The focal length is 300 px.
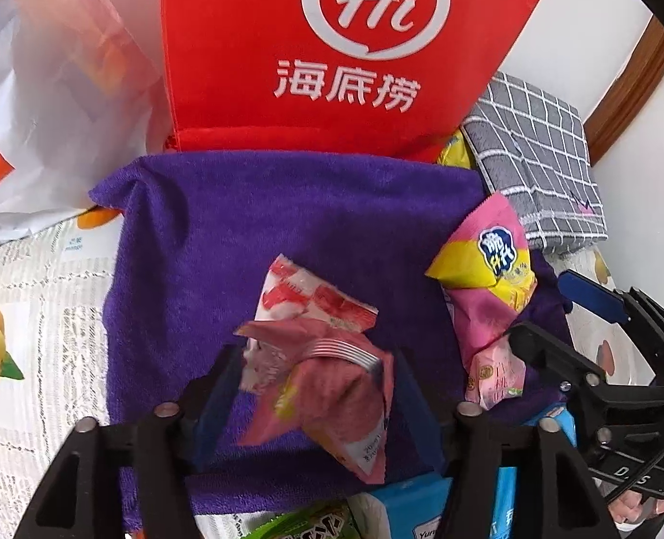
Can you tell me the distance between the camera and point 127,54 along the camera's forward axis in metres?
0.121

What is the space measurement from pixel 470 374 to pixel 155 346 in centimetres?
19.6

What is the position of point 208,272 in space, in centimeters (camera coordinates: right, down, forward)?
(-7.8, 0.2, 17.5)

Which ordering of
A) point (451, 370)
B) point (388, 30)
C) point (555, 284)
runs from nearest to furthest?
point (388, 30), point (451, 370), point (555, 284)

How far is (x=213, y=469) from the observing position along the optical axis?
117 millimetres

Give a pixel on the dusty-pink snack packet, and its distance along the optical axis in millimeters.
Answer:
(337, 403), 104 millimeters

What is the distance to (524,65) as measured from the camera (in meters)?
0.273

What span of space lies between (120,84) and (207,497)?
23.5cm

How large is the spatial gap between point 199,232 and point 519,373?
9.47 inches

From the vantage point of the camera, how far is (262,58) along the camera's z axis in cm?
13.4

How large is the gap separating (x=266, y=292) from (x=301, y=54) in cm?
13.9

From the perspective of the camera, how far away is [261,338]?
0.112m

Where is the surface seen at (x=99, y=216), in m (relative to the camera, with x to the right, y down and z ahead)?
(-0.176, -0.042, 0.172)

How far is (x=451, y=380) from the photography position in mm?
183

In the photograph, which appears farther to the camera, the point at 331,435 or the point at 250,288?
the point at 250,288

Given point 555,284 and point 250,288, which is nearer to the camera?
point 250,288

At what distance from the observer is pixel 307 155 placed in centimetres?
19.8

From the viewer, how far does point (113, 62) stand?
0.362 feet
